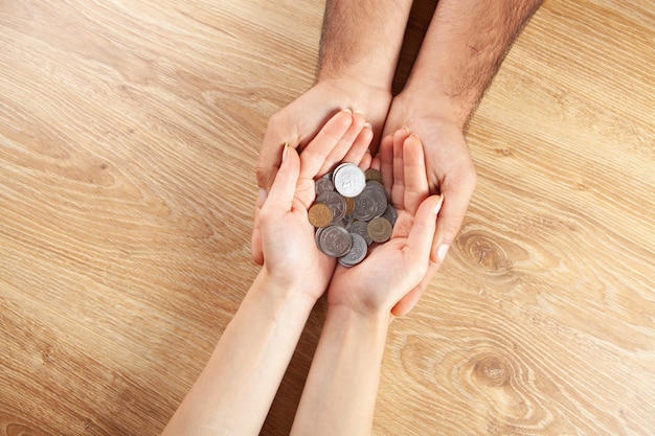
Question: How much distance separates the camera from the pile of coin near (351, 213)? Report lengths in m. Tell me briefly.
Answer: In camera coordinates, the pile of coin near (351, 213) has a depth of 0.680m.

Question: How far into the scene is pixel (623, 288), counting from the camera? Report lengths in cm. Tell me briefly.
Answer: The depth of pixel (623, 288) is 70.5cm.

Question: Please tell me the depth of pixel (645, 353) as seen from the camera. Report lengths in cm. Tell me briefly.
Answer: Pixel (645, 353) appears at a camera distance of 69.0cm.

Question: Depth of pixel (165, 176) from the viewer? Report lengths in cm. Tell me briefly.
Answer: The range from the camera to pixel (165, 176) is 73.7cm.

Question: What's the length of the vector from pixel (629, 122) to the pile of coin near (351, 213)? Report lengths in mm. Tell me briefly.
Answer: A straight line from pixel (629, 122) to the pile of coin near (351, 213) would be 330mm long.

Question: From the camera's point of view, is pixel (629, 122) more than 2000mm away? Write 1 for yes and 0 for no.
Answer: 0

